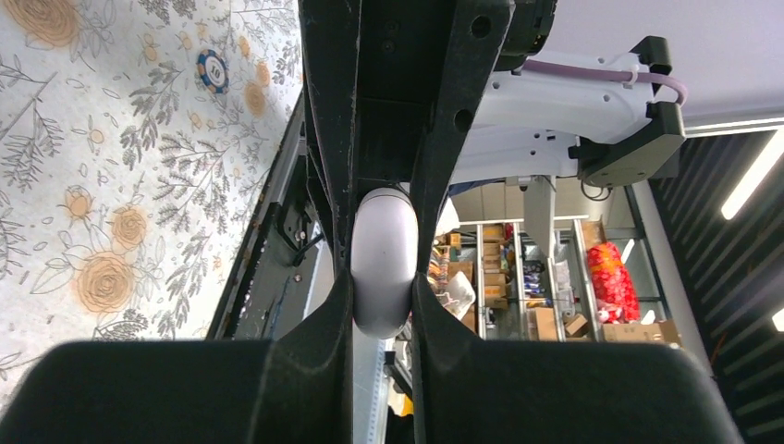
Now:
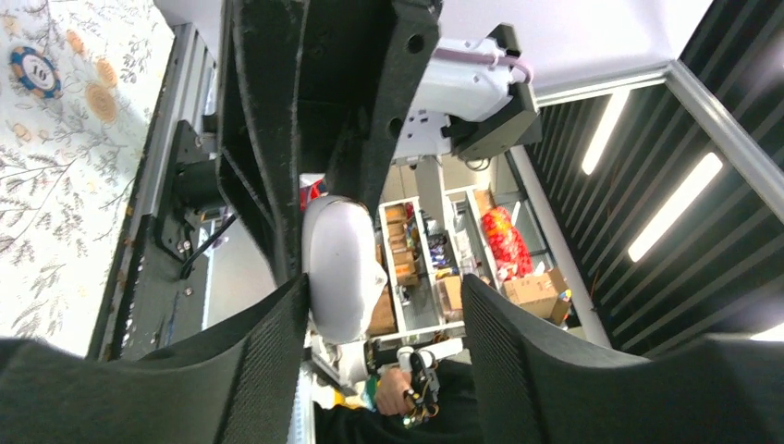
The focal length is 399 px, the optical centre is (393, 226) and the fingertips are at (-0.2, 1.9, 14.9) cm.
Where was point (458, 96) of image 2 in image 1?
[583, 116]
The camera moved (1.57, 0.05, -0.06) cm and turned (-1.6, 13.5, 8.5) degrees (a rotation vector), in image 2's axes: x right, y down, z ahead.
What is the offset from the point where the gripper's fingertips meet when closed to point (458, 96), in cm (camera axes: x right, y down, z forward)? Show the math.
Match in image 1: (583, 116)
Lens distortion: too large to triangulate
Depth: about 35.0 cm
Right of the camera = (x - centre x) * depth / focal length = (458 - 393) * 35.0 / 399 = 5.7 cm
Down from the camera = (y - centre y) * depth / focal length = (96 - 226) * 35.0 / 399 = -11.4 cm
Offset = (right, down, depth) - fingertips = (5.7, -11.4, 35.0) - (-0.2, 1.9, 14.9) = (5.9, -13.3, 20.1) cm
Is that point where the fingertips would close? no
